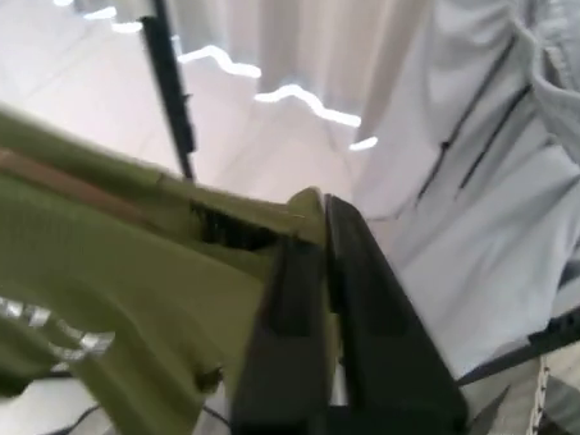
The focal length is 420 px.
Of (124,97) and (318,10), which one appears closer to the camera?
(318,10)

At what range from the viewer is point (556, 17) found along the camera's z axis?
284mm

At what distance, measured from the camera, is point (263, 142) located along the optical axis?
144.1cm

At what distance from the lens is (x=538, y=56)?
0.293 meters

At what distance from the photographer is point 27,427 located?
3.127 feet

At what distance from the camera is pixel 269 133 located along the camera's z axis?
146.0 centimetres

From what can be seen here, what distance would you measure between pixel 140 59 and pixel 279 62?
0.574 meters

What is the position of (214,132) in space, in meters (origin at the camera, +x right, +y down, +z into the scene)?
(-0.265, -0.298, 1.454)

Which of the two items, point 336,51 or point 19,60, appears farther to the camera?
point 19,60

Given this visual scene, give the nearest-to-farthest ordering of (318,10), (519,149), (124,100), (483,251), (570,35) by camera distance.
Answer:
(570,35) → (519,149) → (483,251) → (318,10) → (124,100)

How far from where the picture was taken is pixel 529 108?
0.318 meters

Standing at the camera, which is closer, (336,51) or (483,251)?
(483,251)

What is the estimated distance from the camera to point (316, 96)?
151.4 centimetres

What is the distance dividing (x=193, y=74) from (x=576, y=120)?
1.490 m

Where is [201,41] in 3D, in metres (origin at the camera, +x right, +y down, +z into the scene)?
(-0.341, -0.679, 1.594)

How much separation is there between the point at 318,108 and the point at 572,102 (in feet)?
4.208

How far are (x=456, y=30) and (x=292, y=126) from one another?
110.5 cm

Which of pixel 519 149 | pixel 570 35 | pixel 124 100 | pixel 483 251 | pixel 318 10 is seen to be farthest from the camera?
pixel 124 100

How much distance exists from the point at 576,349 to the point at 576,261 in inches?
21.62

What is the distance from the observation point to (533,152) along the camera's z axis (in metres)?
0.321

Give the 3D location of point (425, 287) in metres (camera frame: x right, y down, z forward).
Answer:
(0.173, 0.089, 0.531)

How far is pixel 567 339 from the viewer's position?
598 millimetres

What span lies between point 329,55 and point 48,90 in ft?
3.382
